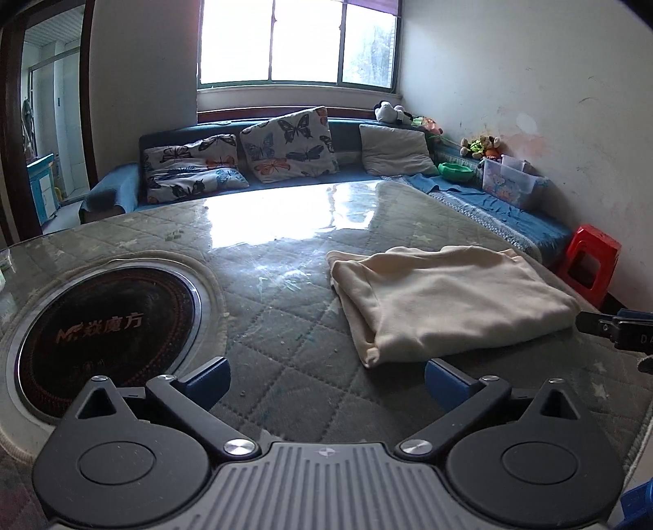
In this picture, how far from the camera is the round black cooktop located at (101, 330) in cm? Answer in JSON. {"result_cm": 23.7}
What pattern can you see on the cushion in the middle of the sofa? It has a butterfly pattern.
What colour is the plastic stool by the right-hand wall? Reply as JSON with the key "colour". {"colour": "red"}
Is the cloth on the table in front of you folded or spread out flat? It is folded.
